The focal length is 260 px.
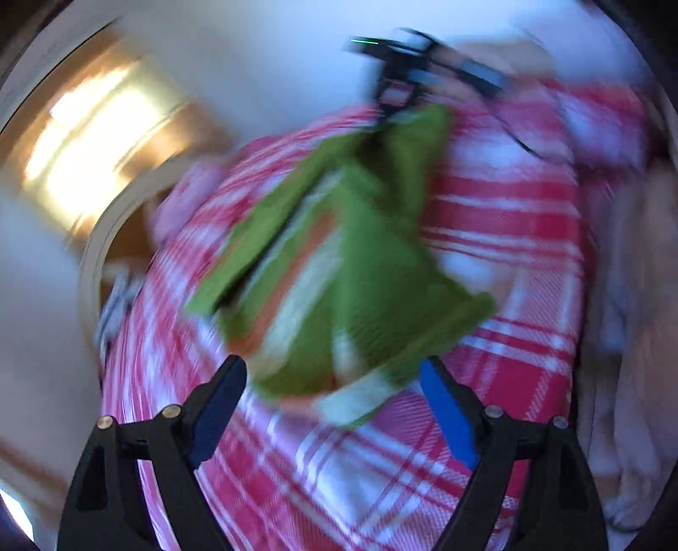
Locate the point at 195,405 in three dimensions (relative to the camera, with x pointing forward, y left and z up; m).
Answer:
(0.073, 0.046, -0.039)

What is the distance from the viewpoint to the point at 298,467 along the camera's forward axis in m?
0.16

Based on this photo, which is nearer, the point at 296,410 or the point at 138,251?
the point at 296,410

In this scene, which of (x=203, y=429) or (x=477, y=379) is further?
(x=477, y=379)

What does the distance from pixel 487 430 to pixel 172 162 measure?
6.737ft

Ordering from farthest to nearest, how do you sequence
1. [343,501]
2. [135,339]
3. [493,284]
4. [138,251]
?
[138,251] → [135,339] → [493,284] → [343,501]

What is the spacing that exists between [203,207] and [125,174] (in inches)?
36.11

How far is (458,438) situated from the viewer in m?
0.07

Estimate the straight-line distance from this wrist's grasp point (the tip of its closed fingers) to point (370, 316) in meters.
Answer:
0.05

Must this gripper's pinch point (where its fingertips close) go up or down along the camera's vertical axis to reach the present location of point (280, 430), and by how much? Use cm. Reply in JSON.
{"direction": "down", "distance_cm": 7.3}

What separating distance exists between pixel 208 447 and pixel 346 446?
0.11 metres

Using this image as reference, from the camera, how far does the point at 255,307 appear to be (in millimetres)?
280

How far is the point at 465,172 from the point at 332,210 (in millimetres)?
160

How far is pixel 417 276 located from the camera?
0.17 m

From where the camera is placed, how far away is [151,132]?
4.299ft

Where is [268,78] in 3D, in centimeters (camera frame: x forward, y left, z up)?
(153.4, 50.9, 170.9)

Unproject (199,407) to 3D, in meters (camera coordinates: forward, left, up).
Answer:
(0.072, 0.044, -0.039)

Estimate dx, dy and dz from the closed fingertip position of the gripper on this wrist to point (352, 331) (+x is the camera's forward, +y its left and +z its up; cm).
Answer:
(3.6, -1.4, 0.8)

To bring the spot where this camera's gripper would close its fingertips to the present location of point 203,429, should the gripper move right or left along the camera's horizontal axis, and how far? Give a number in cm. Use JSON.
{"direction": "left", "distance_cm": 4.2}

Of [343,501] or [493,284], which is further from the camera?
[493,284]

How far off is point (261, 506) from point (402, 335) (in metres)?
0.18

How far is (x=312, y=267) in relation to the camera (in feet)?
0.82

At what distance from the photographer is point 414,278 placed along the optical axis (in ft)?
0.57

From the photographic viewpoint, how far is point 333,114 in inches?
29.40

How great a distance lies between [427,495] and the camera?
105 mm

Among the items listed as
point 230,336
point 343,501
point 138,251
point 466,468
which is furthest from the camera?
point 138,251

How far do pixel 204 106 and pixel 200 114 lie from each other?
0.252 feet
